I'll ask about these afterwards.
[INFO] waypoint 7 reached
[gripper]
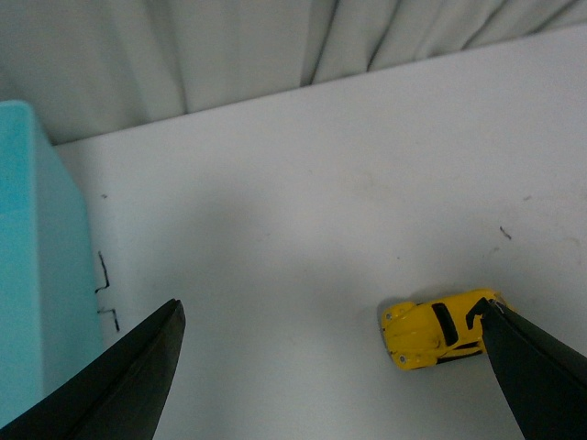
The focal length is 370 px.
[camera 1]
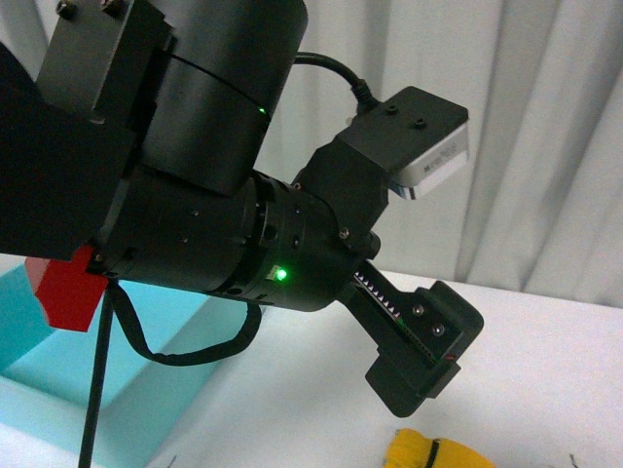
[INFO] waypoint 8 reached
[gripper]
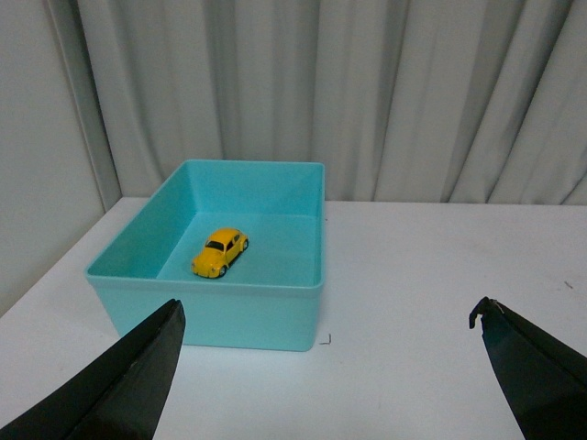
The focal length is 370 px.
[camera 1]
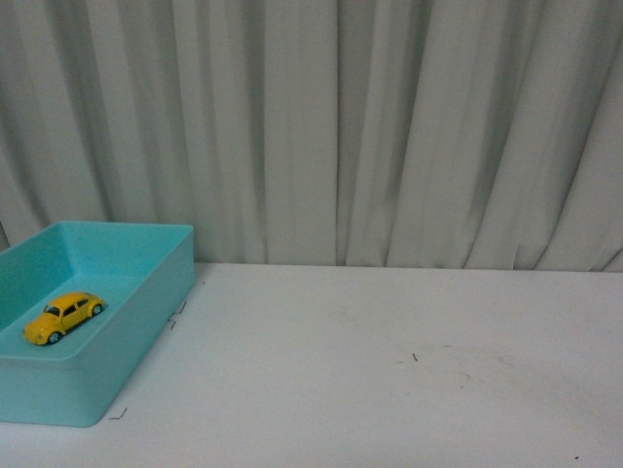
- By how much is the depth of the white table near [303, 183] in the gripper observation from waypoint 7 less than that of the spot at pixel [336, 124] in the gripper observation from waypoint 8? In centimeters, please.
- 24.9cm
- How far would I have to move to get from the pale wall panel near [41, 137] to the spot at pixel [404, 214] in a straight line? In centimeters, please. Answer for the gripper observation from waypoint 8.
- around 59.9cm
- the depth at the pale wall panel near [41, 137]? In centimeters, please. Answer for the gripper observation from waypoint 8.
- around 50.8cm
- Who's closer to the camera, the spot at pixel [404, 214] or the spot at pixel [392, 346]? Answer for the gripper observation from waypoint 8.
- the spot at pixel [392, 346]
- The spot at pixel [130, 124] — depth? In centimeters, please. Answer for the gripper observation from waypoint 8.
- around 60.7cm
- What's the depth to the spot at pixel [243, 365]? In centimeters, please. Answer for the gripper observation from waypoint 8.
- around 38.8cm
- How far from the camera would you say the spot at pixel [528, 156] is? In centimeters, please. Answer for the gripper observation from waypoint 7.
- around 39.2cm
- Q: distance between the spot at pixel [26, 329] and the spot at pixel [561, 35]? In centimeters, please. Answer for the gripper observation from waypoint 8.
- around 81.0cm
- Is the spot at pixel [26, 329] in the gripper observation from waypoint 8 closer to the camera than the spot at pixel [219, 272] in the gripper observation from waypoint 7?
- no
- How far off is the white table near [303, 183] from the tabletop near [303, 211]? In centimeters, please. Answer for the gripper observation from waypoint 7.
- around 3.1cm
